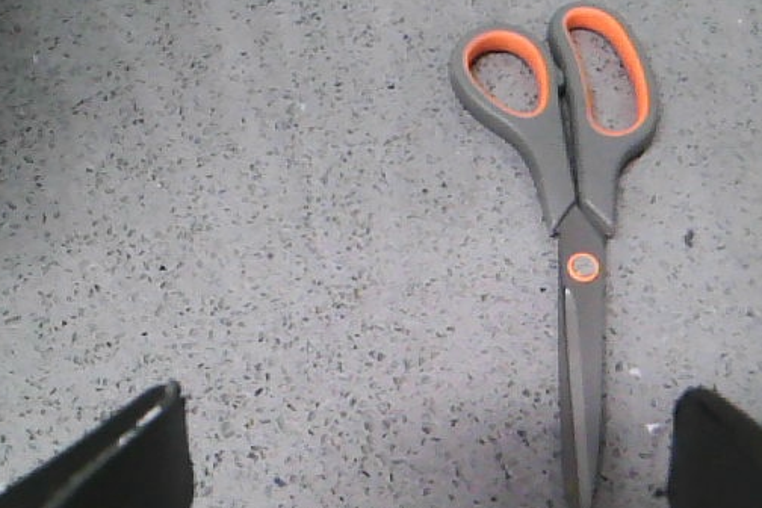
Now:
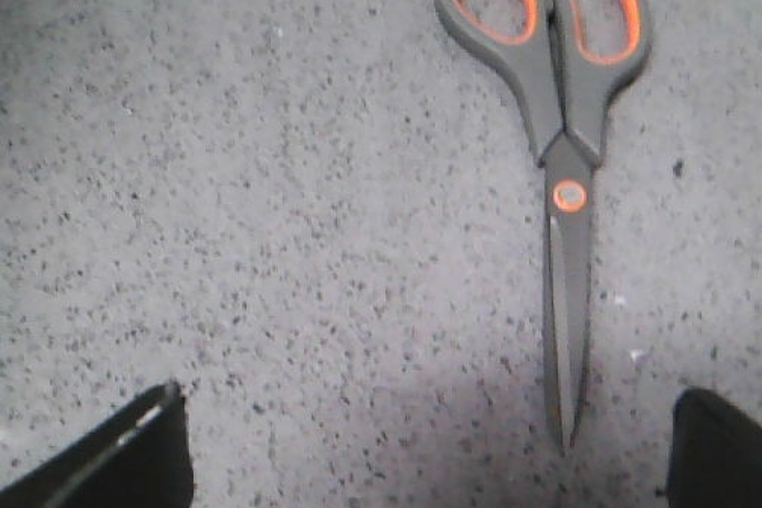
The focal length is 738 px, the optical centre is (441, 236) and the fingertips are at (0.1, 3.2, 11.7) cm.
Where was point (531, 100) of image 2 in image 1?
[544, 171]
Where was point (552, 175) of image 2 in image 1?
[566, 245]
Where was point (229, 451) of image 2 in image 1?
out of view
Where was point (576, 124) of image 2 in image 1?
[588, 195]
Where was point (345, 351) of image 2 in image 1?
[364, 423]
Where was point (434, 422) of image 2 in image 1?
[453, 497]
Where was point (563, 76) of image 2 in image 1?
[575, 147]
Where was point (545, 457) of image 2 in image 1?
out of view
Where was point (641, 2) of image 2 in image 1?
[649, 75]
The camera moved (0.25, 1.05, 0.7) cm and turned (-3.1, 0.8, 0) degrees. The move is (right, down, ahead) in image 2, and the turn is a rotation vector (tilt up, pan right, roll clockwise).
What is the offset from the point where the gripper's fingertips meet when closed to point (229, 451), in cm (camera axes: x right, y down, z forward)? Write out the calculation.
Match in image 1: out of view, so can't triangulate
Depth ≈ 21.3 cm
Right of the camera = (x - centre x) · depth / focal length = (229 - 441) · 21.3 / 738 = -6.1 cm
Down from the camera = (y - centre y) · depth / focal length = (451 - 236) · 21.3 / 738 = 6.2 cm
Offset = (right, down, depth) - fingertips = (-6.1, 6.2, 21.3) - (0.1, 3.2, 11.7) = (-6.2, 3.0, 9.6) cm
Is that point where the fingertips would close? no
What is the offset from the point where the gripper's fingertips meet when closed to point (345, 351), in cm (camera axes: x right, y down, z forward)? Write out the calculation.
Match in image 1: (364, 423)
Lens distortion: small
Corrected for the turn = (364, 423) rotated by (3.1, -0.8, 0) degrees = (355, 381)
Parallax in y = 381 - 351 = 30 px
Pixels from centre = 381 - 236 = 145 px
Depth = (focal length · move down - pixels from centre · move ahead) / parallax = (738 · 1.05 - 145 · 0.7) / 30 = (774.9 - 101.5) / 30 = 673.4 / 30 = 22.4 cm
Right of the camera = (x - centre x) · depth / focal length = (345 - 441) · 22.4 / 738 = -2.9 cm
Down from the camera = (y - centre y) · depth / focal length = (351 - 236) · 22.4 / 738 = 3.5 cm
Offset = (right, down, depth) - fingertips = (-2.9, 3.5, 22.4) - (0.1, 3.2, 11.7) = (-3.0, 0.3, 10.7) cm
Is that point where the fingertips would close? no
